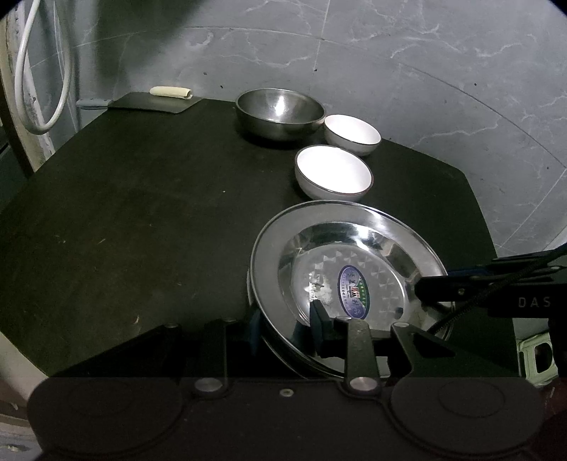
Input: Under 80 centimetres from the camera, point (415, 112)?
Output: Yes.
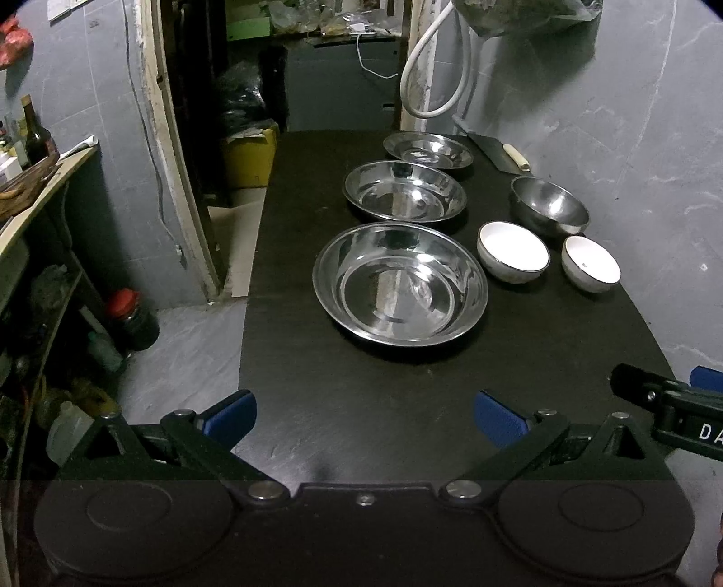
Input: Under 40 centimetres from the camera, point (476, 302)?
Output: Yes.
